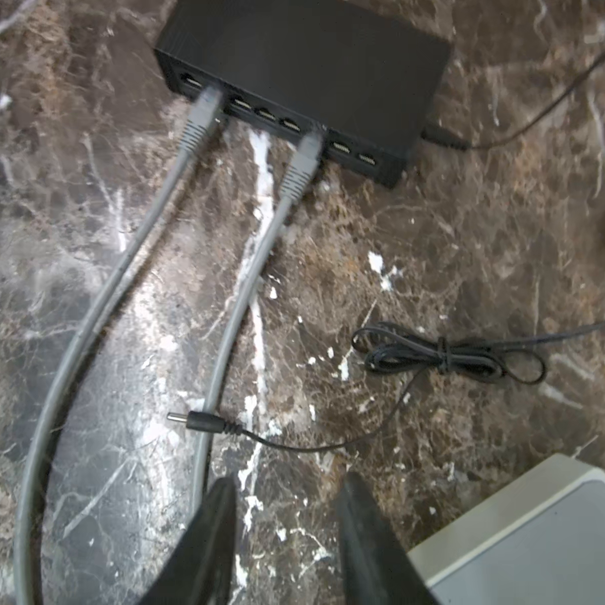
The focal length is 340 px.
To bring the black switch near (302, 78) into the middle of the view after focusing on the small black barrel plug near (196, 421), should I tell the operator to pan right or left? Answer in JSON. Answer: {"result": "right"}
Dragging a cursor across the photo from the right edge to the left edge, which would it pass first, the small black barrel plug near (196, 421) or the black switch near (302, 78)? Answer in JSON. Answer: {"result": "the black switch"}
